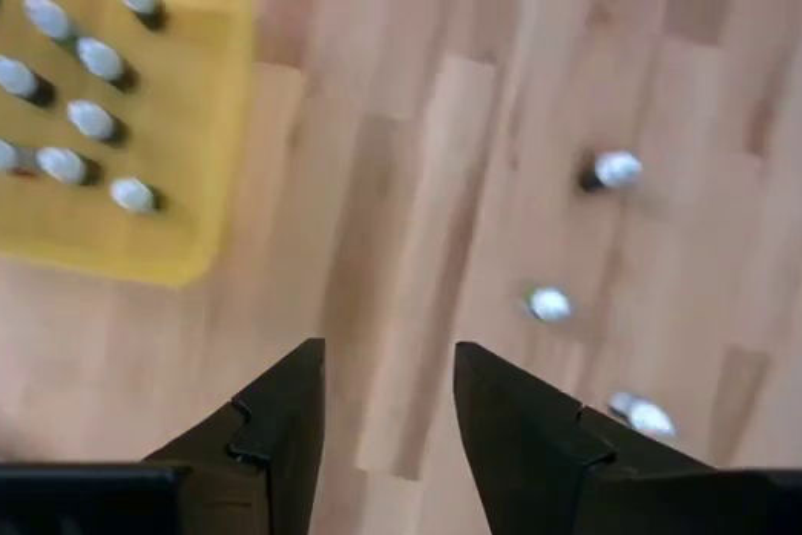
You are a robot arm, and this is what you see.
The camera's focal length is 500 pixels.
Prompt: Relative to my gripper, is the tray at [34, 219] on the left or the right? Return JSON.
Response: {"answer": "left"}

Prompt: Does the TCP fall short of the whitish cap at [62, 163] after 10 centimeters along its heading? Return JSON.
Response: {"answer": true}

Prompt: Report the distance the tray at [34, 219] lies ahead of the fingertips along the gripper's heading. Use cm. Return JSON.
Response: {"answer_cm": 21.6}

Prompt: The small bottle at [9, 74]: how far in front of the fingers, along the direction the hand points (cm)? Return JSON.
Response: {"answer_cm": 20.5}

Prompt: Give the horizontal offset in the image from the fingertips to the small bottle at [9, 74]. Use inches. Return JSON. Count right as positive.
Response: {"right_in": -8.1}

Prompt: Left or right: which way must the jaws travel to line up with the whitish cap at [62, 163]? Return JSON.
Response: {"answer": "left"}

